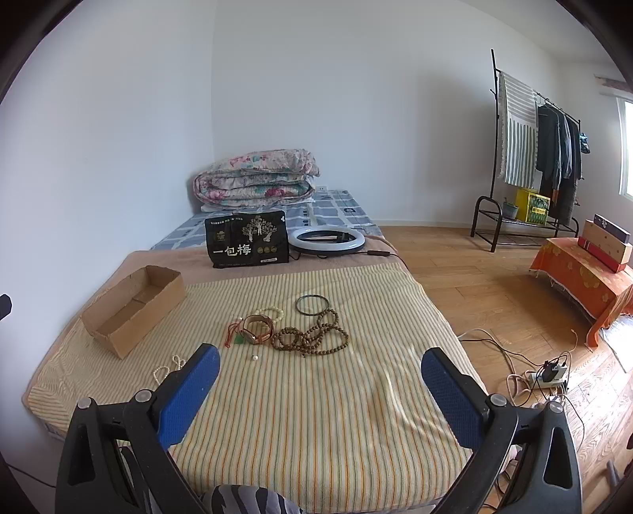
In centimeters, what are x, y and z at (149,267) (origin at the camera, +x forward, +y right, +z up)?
(55.8, -47.0, 2.0)

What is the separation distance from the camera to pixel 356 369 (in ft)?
1.186

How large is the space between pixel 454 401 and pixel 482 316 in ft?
3.672

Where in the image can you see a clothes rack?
(494, 132)

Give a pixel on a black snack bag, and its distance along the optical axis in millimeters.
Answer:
[247,239], 662 millimeters

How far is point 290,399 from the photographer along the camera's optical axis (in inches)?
12.51

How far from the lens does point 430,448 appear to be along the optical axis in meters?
0.230

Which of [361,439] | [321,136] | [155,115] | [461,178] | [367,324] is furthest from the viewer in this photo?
[461,178]

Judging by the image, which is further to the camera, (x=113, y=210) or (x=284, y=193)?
(x=284, y=193)

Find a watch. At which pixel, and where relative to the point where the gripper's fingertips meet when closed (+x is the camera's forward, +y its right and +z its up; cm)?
(257, 330), offset (31.9, -11.8, -7.1)

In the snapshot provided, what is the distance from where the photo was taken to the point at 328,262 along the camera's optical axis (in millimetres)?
693

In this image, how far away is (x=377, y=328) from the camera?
447mm

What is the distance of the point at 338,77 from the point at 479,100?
4.238 ft

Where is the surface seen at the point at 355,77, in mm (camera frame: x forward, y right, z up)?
(1374, 278, 1487)

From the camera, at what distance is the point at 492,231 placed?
185.7 centimetres

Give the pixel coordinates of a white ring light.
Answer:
(327, 239)

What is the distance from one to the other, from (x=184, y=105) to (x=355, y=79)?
1.228 metres

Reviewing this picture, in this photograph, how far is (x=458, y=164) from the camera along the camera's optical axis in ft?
5.626

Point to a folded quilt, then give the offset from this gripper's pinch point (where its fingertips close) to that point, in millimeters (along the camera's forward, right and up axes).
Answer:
(257, 178), offset (1174, -354, 594)

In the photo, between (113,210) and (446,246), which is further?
(446,246)

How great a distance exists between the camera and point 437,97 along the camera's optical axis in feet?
4.684

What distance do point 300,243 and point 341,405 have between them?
0.513 meters

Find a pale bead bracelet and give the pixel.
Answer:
(273, 312)
